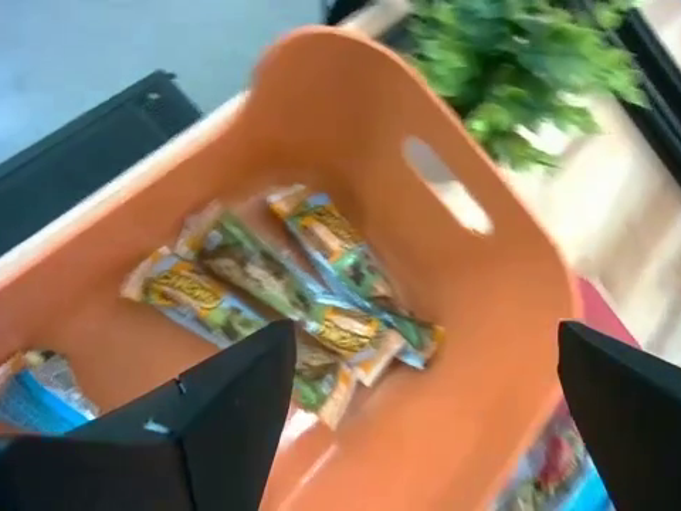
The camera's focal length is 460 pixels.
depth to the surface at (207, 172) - 9 inches
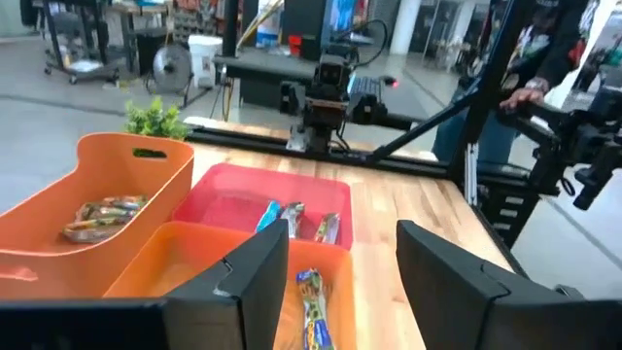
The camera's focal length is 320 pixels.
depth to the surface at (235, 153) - 31 inches
